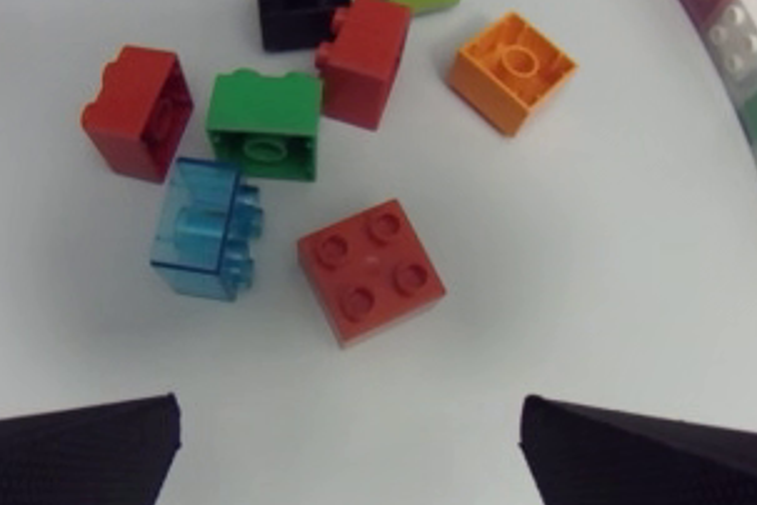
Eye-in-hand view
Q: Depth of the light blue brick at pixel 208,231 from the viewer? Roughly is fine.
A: 14 cm
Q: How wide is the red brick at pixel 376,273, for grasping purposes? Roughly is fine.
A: 3 cm
